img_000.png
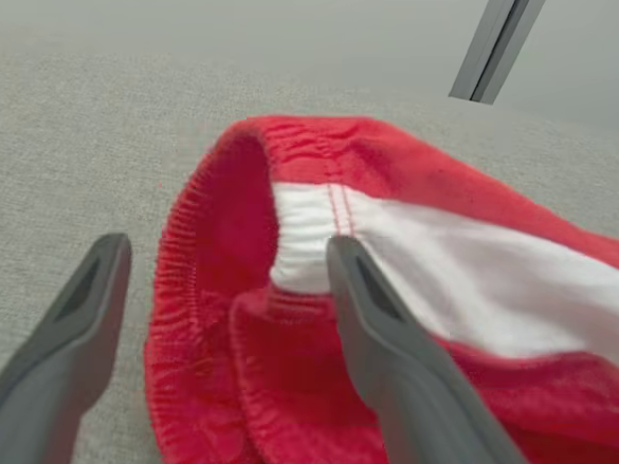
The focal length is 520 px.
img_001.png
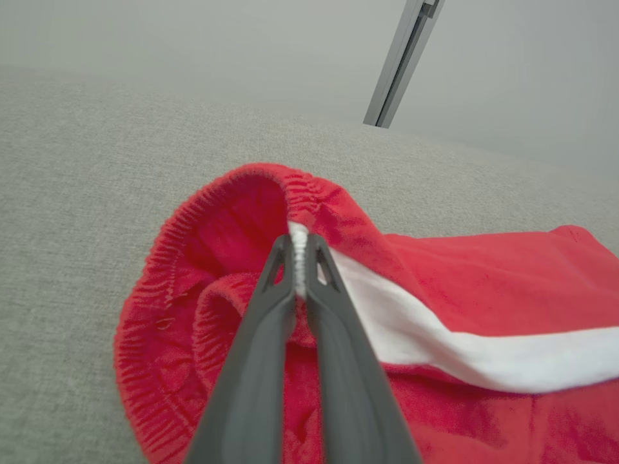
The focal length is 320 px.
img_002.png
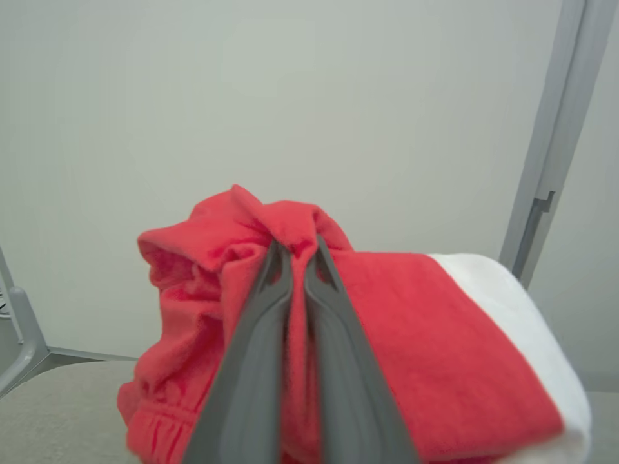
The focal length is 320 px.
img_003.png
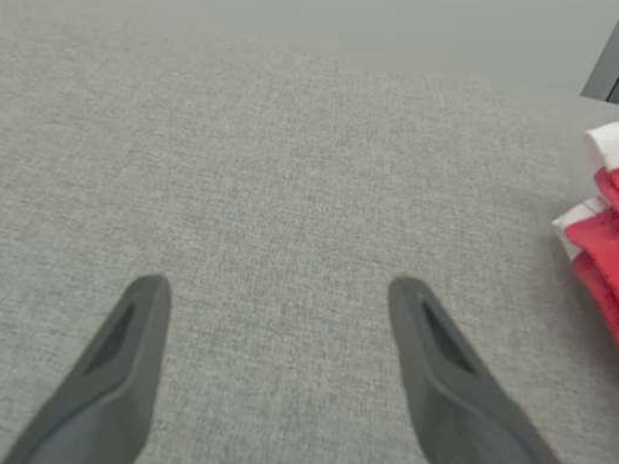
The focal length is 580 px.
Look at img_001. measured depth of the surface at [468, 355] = 0.12 m
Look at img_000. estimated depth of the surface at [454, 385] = 0.07 m
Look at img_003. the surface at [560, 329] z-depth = 0.19 m
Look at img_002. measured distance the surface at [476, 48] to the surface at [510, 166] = 0.18 m
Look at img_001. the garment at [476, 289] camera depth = 0.15 m
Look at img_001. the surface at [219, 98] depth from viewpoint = 0.35 m
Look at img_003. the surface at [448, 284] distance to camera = 0.19 m
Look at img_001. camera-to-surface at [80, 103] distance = 0.27 m
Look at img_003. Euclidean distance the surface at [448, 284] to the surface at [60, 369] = 0.12 m
